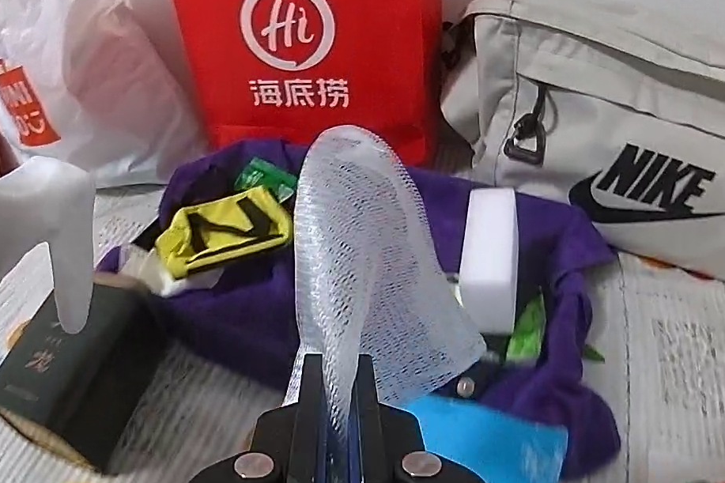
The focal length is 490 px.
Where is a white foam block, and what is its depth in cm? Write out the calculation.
Location: (491, 239)
Edge pixels: (460, 260), (517, 262)
Size in the image = √((517 − 460)² + (262 − 260)²) = 57 px
True size ≈ 3.2 cm
Depth = focal length × true size / size in the image = 490 × 3.2 / 57 = 27.5 cm
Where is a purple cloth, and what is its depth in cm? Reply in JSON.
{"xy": [249, 293], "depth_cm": 35.8}
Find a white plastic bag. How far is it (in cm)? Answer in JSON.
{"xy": [87, 93], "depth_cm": 39.4}
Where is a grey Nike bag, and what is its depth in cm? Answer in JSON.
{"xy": [684, 143], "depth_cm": 28.7}
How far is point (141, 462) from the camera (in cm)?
26.6
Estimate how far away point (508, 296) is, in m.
0.255
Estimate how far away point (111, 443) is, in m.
0.267
